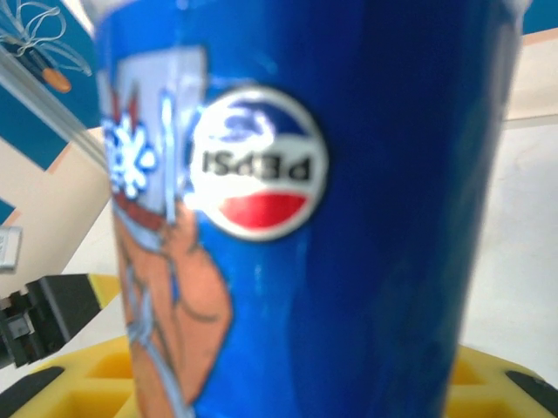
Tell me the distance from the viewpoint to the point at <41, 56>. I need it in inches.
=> Estimated at 27.7 in.
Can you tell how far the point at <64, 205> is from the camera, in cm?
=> Depth: 85.2 cm.
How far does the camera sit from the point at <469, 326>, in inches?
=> Depth: 15.0 in.
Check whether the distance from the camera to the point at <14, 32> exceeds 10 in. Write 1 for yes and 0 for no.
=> 1
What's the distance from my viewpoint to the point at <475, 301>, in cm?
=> The point at <475, 301> sits about 39.4 cm away.
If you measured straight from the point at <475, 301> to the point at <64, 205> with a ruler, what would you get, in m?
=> About 0.899 m.
